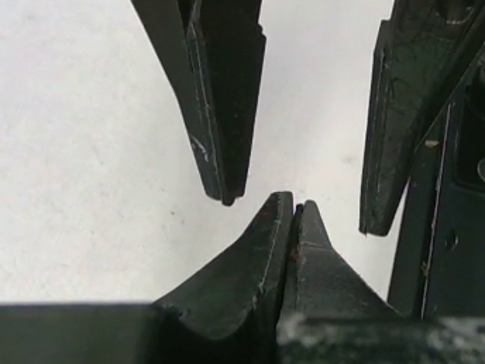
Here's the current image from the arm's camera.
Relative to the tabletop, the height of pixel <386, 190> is 323mm.
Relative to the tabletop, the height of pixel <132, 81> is 0mm.
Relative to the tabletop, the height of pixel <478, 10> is 379mm.
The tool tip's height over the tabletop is 330mm.
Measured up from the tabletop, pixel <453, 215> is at 0mm.
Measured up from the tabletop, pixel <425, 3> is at 379mm.
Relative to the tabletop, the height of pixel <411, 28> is 372mm.
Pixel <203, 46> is 353mm above the tabletop.
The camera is 468mm above the tabletop.
